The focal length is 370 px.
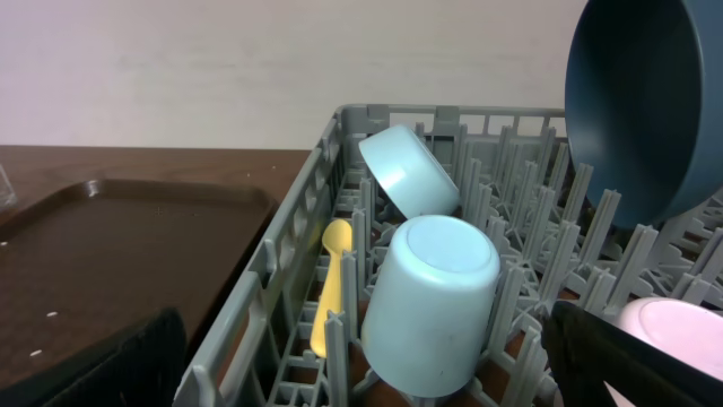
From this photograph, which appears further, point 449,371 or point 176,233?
point 176,233

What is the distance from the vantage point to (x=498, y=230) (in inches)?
10.95

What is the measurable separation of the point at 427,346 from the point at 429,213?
154 mm

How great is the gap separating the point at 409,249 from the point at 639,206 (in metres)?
0.250

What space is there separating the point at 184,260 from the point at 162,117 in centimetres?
34.4

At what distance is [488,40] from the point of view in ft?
1.695

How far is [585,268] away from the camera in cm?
34.1

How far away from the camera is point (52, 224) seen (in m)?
0.436

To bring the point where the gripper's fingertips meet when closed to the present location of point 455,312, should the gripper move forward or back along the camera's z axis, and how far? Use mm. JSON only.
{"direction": "forward", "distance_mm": 85}

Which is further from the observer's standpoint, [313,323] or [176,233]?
[176,233]

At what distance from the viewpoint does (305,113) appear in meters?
0.588

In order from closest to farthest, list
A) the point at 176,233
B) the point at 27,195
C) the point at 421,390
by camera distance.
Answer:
the point at 421,390
the point at 176,233
the point at 27,195

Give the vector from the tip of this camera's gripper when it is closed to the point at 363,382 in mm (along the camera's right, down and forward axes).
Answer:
(4, 88, 153)

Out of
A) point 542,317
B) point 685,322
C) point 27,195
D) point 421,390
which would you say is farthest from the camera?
point 27,195

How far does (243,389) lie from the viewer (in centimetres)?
20.4

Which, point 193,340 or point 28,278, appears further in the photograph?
point 28,278

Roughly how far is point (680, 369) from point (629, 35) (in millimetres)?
363

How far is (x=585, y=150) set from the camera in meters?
0.377

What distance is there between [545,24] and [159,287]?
22.61 inches

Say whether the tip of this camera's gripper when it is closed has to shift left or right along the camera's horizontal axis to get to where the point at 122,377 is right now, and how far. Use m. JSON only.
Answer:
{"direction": "left", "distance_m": 0.047}

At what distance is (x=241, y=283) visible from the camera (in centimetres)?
21.1

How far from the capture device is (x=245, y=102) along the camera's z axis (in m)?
0.587

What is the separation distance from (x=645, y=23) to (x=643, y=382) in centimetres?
35.9

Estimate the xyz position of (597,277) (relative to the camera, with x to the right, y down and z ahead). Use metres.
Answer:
(0.151, 0.048, 0.230)

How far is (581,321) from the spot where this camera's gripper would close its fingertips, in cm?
5.2

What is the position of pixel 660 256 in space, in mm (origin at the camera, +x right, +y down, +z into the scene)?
(282, 51, 339)

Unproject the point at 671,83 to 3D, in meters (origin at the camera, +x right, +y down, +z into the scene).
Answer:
(0.258, -0.098, 0.299)
